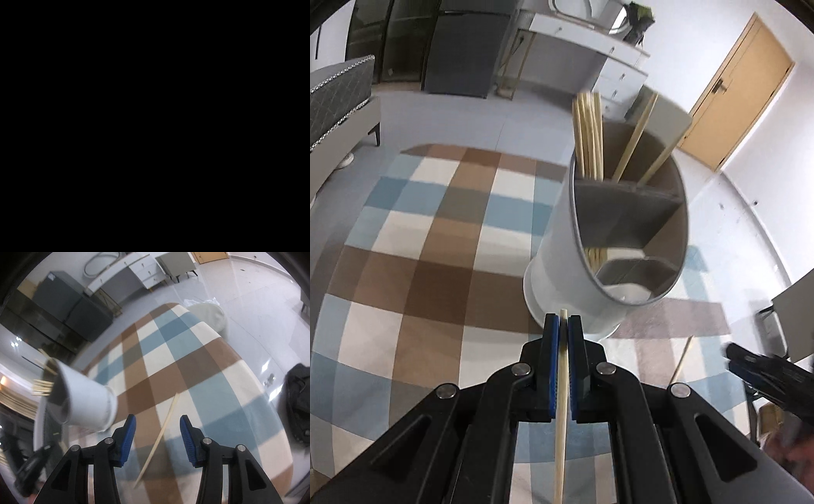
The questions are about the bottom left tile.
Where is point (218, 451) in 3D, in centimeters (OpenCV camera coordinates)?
(4.0, 4.2, 6.2)

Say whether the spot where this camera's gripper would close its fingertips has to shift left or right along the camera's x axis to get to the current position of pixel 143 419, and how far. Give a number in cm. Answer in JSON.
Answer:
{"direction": "left", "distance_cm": 2.8}

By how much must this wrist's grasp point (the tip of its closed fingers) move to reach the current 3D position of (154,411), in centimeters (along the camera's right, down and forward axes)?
(-0.7, 0.7, 7.4)

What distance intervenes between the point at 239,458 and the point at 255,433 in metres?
0.096

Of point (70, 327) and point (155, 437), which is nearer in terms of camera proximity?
point (155, 437)

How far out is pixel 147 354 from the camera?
0.883 feet

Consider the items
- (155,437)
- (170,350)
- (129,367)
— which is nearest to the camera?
(155,437)

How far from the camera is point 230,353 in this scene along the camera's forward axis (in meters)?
0.169

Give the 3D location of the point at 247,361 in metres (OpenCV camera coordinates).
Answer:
(0.426, -0.119, 0.448)

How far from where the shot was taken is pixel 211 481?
0.042 meters

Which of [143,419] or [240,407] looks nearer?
[240,407]

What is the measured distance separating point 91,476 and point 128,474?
0.155 m

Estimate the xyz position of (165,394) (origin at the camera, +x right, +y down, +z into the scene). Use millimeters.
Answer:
(13, 13, 205)

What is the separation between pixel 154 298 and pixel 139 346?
4.381 feet

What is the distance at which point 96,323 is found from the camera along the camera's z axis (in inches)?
55.01

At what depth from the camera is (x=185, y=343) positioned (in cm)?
22.5

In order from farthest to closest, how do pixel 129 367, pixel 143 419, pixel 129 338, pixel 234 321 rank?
pixel 234 321 > pixel 129 338 > pixel 129 367 > pixel 143 419

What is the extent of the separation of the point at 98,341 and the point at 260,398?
72.49 inches

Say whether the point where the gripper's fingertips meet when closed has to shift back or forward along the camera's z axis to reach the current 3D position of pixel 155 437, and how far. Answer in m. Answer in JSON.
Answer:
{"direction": "forward", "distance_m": 0.055}

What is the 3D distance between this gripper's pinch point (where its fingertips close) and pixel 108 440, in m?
0.066

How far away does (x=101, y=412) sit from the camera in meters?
0.213

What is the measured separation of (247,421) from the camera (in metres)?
0.122

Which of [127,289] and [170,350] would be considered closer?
[170,350]

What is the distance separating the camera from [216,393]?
0.529ft

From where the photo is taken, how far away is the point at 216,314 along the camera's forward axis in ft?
1.345

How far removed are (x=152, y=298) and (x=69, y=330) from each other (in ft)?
4.394

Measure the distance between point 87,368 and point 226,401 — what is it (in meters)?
0.510
